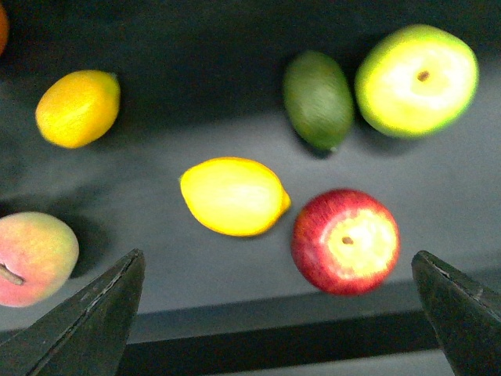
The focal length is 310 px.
Input: Let me know the depth of the golden-orange fruit. (Unit: cm)
Output: 27cm
Input: The peach, left or right of the fingertips, and how much (cm)?
Output: left 19cm
Input: alignment move for the avocado (cm)?
Output: right 4cm and up 1cm
Input: Could you tell me the side and height adjustment to line the gripper up with the green apple at 415,78 (cm)?
Output: right 11cm and up 3cm
Input: Side offset from my fingertips to the red apple at 346,240 (cm)?
Output: right 6cm
